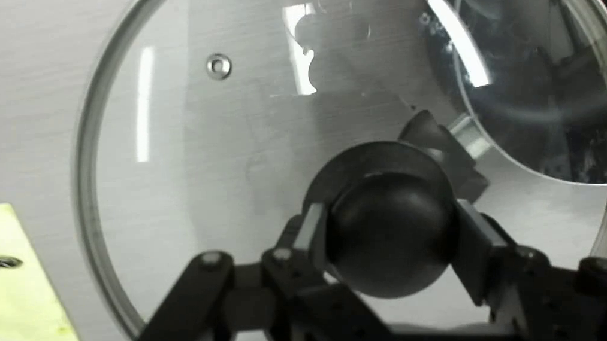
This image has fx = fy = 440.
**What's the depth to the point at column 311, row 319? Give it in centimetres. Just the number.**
9.4

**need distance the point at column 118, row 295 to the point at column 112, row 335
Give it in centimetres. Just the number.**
40.2

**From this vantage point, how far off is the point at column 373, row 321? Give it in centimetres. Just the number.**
9.0

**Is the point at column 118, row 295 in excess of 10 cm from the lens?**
Yes.

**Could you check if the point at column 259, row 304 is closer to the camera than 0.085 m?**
No.

